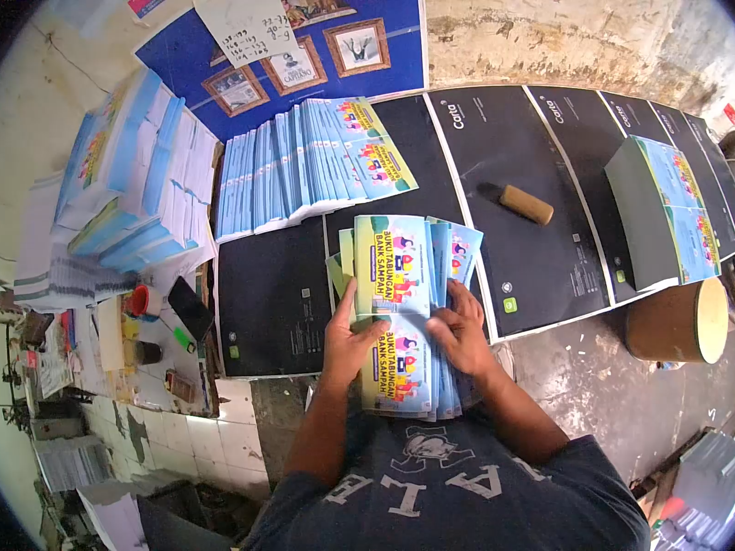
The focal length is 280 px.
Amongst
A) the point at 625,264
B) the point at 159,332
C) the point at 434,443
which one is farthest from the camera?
the point at 159,332

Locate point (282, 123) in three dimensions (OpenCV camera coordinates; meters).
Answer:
(-0.212, -0.372, 0.602)

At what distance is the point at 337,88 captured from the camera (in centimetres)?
58.2

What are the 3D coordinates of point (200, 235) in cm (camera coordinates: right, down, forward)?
(-38.4, -9.3, 56.5)

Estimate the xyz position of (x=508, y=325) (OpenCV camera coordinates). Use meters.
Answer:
(0.254, 0.090, 0.463)

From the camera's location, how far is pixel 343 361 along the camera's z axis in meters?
0.399

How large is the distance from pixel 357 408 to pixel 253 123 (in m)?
0.727

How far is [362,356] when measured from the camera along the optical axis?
40.8cm

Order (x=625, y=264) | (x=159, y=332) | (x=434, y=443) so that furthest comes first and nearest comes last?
(x=159, y=332), (x=625, y=264), (x=434, y=443)

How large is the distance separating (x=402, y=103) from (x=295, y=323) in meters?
0.565

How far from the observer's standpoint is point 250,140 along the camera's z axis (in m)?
0.644

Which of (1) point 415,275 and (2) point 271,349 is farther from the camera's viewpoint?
(2) point 271,349

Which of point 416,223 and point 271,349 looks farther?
point 271,349

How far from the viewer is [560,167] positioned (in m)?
0.490

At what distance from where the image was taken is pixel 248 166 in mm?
623

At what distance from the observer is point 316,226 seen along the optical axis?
1.896 ft

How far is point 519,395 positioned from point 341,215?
471 mm

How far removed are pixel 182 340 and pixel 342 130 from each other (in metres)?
0.596

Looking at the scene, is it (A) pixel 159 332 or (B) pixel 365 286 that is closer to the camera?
(B) pixel 365 286

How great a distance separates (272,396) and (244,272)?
3.317 ft

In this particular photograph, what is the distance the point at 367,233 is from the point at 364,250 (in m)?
0.028

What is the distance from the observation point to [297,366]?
1.713ft

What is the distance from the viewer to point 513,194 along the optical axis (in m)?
0.473
